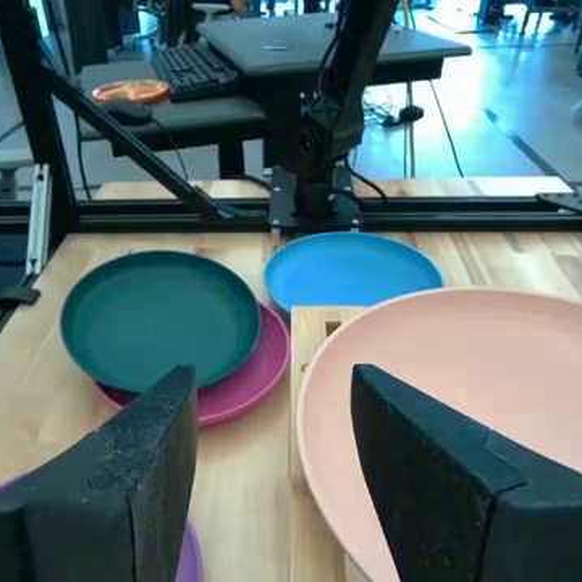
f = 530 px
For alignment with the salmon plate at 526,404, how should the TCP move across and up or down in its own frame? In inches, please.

right by 5.3 inches, down by 3.3 inches

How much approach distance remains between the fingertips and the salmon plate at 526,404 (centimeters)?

12.6 centimeters

